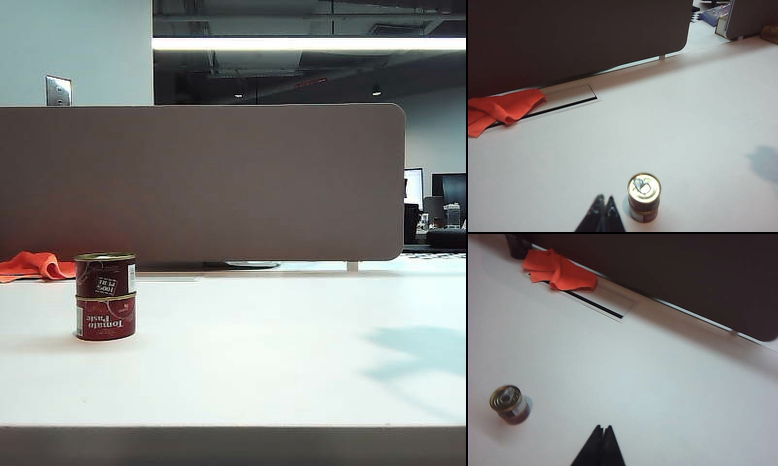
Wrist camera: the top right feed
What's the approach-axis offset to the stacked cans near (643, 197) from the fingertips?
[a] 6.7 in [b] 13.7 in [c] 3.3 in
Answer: [a]
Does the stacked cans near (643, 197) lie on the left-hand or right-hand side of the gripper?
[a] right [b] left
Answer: [a]
